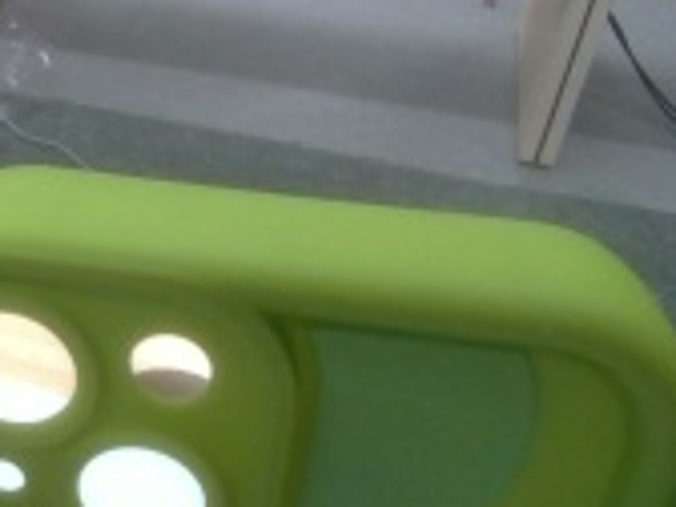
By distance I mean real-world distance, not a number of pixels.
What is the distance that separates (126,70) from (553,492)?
5.565ft

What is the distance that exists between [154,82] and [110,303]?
5.417 ft

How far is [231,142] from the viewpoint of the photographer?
1.535 meters

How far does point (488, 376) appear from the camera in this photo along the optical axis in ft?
0.270

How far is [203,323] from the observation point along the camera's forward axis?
7.8cm

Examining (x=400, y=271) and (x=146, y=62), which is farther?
(x=146, y=62)

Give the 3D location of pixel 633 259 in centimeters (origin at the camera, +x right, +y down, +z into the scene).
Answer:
(43.8, 1.0, 145.4)

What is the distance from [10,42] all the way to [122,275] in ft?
5.923

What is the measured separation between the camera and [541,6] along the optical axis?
1.678 metres

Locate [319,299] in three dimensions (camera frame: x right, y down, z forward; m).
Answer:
(-0.002, 0.004, 0.077)

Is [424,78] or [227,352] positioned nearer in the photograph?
[227,352]

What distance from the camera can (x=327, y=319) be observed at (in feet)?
0.257

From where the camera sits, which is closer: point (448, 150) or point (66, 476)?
point (66, 476)

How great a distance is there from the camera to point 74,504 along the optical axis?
8.3 centimetres

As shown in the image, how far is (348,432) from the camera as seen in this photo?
8.3 cm

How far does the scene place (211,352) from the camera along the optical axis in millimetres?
78

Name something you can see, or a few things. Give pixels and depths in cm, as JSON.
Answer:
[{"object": "green phone case", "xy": [271, 452], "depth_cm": 8.1}]

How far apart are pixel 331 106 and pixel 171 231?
1.622 meters
